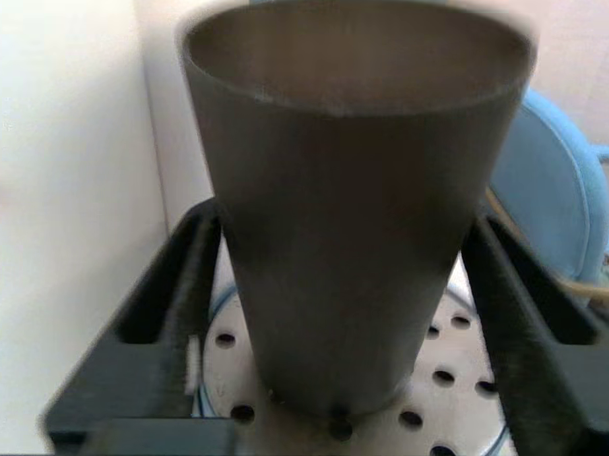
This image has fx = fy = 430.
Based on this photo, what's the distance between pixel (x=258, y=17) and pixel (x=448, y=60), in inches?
1.7

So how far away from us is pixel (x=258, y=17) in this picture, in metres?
0.094

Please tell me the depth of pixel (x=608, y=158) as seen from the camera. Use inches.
43.5

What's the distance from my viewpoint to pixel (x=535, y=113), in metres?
0.638

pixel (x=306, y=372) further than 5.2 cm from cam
yes

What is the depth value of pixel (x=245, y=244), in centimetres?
8.6

